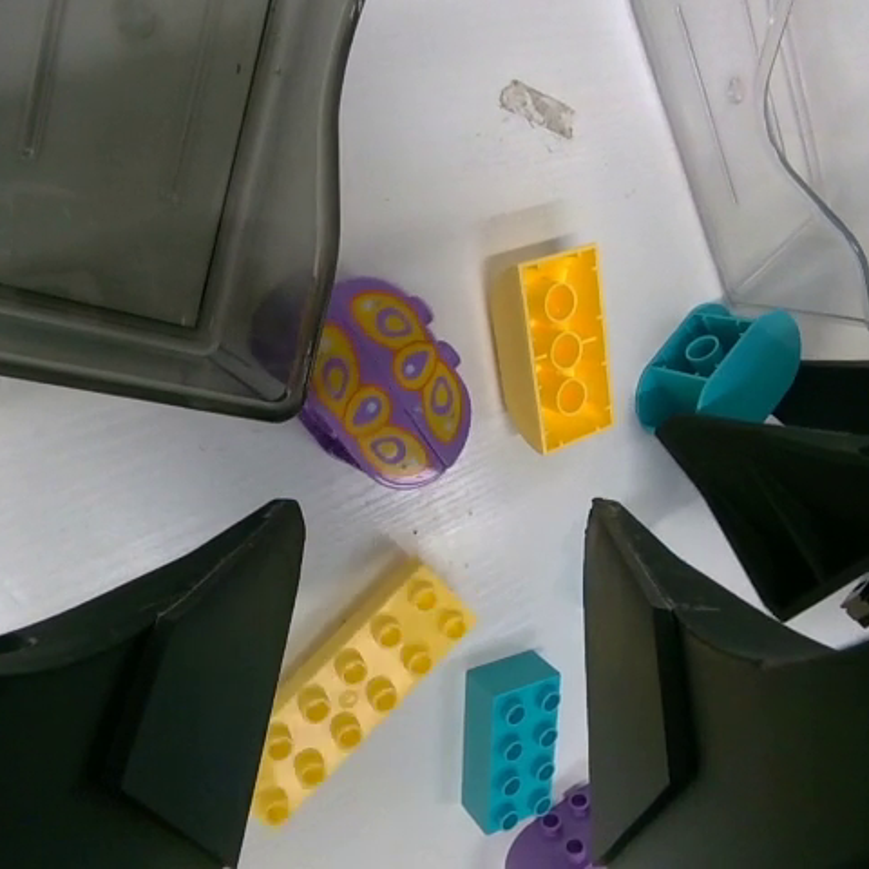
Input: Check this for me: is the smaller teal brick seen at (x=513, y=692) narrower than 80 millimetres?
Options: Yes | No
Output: Yes
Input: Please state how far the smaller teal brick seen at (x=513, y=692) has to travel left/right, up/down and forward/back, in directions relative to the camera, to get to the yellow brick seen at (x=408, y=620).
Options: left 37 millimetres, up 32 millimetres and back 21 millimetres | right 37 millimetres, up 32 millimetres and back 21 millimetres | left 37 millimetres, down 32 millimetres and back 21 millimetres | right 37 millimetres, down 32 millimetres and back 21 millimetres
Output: left 37 millimetres, up 32 millimetres and back 21 millimetres
